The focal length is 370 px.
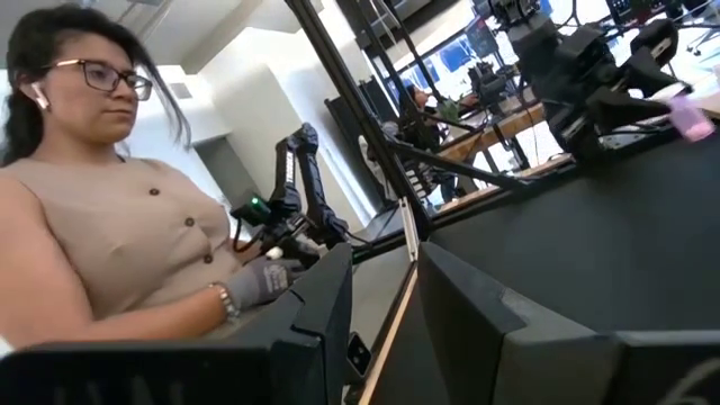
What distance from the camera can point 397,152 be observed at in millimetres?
829

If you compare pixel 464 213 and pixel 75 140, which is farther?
pixel 464 213

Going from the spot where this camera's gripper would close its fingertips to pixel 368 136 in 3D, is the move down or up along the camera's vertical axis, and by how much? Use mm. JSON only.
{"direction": "up", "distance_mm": 166}

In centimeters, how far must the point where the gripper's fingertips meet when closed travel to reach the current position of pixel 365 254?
87.9

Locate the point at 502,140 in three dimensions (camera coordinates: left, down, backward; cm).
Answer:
(-66.3, -28.7, -168.2)

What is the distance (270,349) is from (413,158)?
0.81m

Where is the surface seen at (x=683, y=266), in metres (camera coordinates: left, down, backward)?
(-0.331, 0.065, -0.369)

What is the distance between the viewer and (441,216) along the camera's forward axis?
0.90m

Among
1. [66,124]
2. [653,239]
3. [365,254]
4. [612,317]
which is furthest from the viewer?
[365,254]

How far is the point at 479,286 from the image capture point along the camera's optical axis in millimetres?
76

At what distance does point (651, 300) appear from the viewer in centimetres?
35.2

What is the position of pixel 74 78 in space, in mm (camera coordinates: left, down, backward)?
(500, -219, -639)

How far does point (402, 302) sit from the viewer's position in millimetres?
642

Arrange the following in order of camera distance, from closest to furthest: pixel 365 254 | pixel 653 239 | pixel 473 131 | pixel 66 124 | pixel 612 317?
pixel 612 317, pixel 653 239, pixel 66 124, pixel 365 254, pixel 473 131

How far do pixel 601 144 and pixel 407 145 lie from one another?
37.7cm

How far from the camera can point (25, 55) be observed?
619mm

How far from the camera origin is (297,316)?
0.07 m

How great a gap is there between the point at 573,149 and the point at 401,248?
0.42 metres

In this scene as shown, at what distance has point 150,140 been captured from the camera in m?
3.82

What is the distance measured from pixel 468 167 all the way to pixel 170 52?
4.48 meters

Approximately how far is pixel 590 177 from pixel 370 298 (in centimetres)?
47.7

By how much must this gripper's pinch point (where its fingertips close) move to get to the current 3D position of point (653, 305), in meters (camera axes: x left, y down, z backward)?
(-0.272, 0.080, -0.238)

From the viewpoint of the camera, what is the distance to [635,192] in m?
0.55

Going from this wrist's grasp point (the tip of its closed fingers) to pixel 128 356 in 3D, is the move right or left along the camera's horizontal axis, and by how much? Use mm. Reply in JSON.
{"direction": "left", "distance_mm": 33}

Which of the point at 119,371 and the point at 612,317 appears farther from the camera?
the point at 612,317

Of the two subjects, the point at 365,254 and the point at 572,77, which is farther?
the point at 365,254

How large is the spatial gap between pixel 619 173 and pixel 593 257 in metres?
0.26
